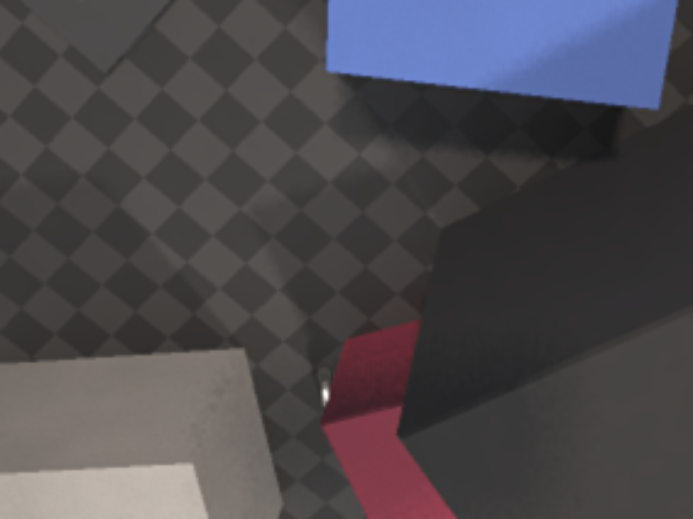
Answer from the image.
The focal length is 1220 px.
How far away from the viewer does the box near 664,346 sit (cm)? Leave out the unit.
19.0
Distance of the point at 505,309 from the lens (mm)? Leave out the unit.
223
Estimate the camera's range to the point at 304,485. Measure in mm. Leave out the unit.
318
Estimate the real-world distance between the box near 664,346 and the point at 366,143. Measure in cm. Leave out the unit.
10.1
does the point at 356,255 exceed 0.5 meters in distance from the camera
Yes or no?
no
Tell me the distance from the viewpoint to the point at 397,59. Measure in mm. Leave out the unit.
209
